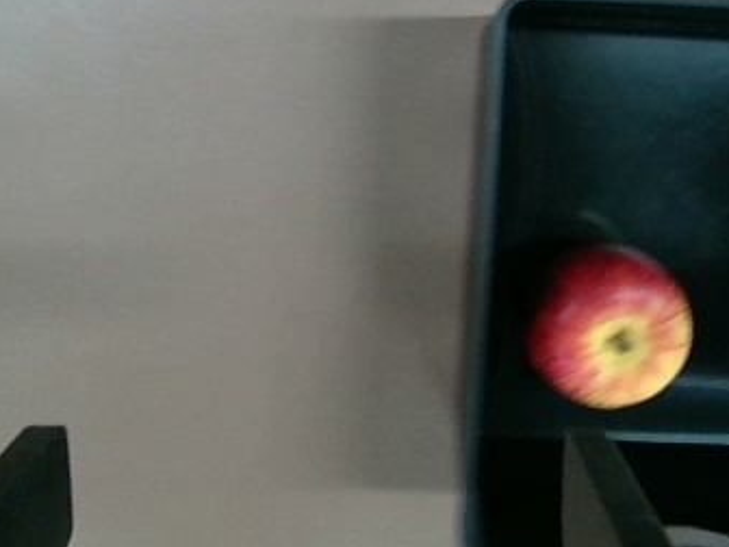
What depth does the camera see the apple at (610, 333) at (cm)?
37.4 centimeters.

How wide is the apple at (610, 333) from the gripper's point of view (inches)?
2.7 inches.

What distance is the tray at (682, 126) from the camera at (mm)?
427 millimeters.

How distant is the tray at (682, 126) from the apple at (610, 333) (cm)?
12.0 centimeters.

